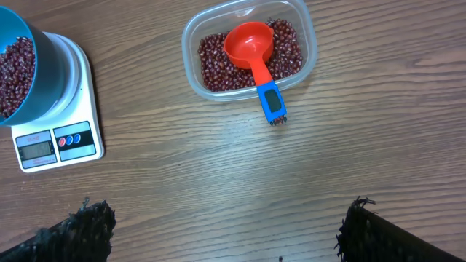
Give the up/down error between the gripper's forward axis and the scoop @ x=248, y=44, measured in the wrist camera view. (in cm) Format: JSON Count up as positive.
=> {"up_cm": 4.3}
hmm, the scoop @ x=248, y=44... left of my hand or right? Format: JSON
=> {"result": "right"}
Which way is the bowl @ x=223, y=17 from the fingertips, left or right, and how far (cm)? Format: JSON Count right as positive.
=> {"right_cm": -1.1}
